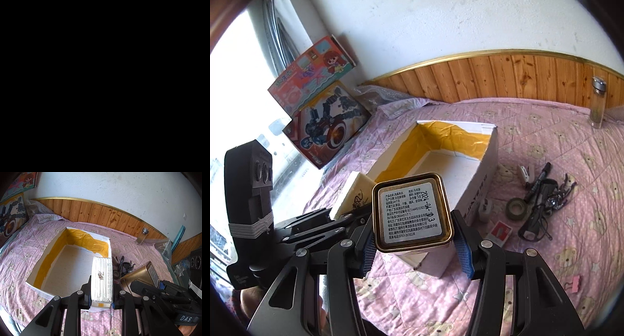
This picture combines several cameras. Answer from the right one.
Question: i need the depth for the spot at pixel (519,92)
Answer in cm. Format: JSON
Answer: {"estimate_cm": 48.8}

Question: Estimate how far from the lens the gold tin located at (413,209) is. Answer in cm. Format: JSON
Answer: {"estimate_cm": 9.1}

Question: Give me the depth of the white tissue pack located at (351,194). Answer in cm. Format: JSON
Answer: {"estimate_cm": 12.8}

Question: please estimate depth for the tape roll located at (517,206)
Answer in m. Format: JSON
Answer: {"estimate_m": 0.274}

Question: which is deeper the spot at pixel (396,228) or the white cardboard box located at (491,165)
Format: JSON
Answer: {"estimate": "white cardboard box located at (491,165)"}

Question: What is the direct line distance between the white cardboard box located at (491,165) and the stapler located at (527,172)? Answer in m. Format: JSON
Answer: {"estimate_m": 0.108}

